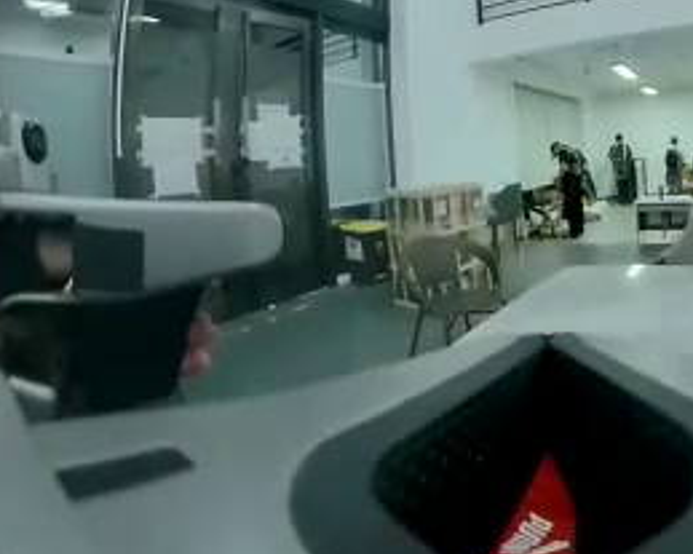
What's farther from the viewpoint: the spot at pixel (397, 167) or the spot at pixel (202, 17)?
the spot at pixel (397, 167)

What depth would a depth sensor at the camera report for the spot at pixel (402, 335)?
283 cm

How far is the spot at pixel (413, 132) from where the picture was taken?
412 cm

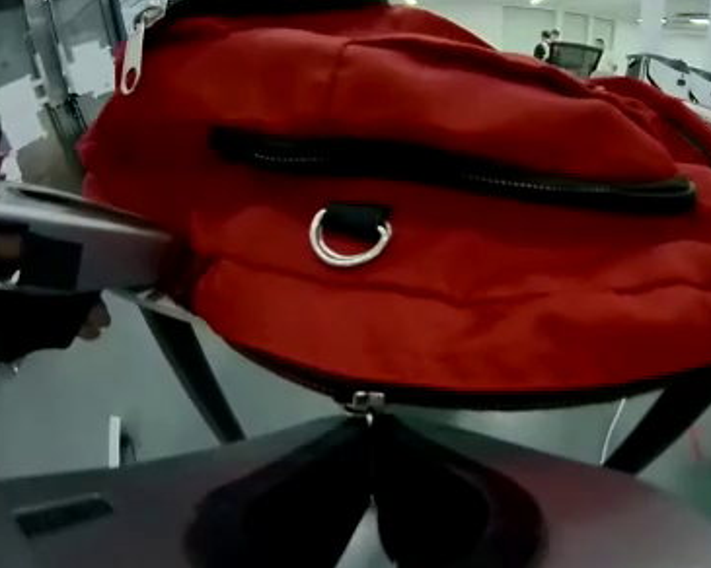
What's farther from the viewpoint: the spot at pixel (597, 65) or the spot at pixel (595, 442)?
the spot at pixel (597, 65)

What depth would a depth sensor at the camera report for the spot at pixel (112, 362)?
108 cm

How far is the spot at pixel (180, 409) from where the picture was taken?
91 cm

